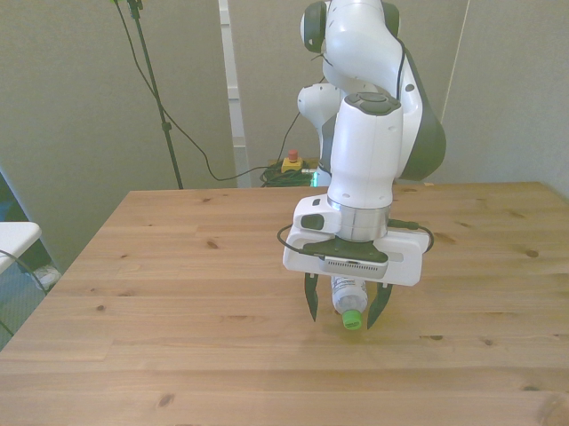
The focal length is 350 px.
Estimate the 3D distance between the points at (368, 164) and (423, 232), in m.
0.140
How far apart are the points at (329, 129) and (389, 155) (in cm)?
10.5
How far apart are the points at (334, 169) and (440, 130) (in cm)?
17.3
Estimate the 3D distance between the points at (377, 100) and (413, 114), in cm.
12.5
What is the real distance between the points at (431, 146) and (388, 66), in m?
0.183
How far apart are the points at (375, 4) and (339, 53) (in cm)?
10.8
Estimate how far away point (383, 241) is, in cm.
47.9
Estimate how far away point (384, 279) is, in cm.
50.3
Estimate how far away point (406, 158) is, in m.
0.492
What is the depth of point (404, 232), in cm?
48.3
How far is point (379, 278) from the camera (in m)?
0.504
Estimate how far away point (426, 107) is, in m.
0.526
